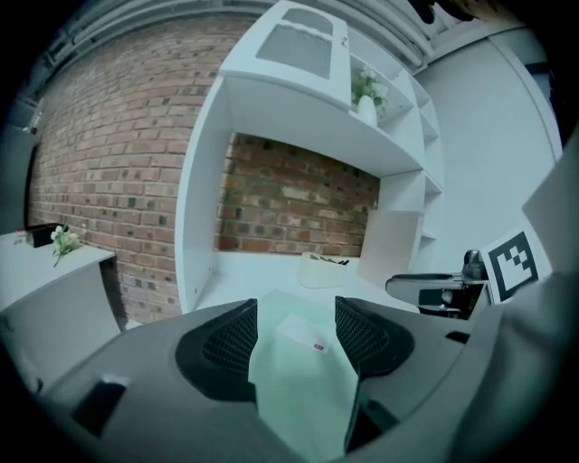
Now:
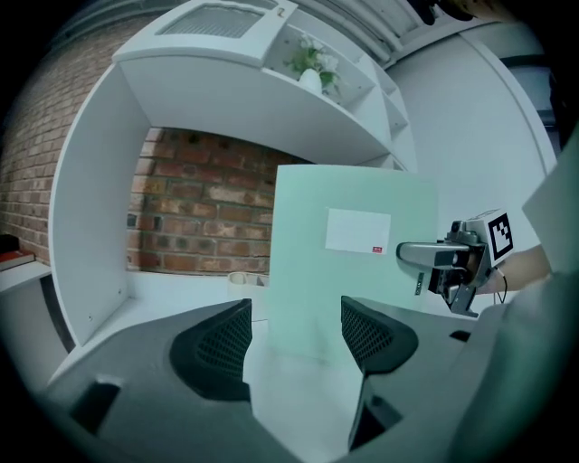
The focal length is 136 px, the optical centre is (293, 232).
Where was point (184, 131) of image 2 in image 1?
[260, 139]
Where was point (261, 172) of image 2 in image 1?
[321, 176]
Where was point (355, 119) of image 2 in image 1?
[398, 144]
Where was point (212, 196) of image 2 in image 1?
[284, 194]
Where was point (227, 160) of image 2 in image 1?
[295, 165]
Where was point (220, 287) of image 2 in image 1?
[293, 264]
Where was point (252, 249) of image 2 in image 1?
[312, 236]
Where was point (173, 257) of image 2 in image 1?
[250, 240]
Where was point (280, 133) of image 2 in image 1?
[343, 150]
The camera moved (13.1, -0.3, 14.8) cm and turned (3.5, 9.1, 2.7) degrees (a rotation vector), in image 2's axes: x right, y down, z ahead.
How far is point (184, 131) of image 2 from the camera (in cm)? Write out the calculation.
Same point in image 1: (260, 139)
Lens distortion: too large to triangulate
Depth by eye: about 32.4 cm
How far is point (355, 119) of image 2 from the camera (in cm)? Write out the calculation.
Same point in image 1: (398, 144)
Lens distortion: too large to triangulate
Depth by eye: about 24.8 cm
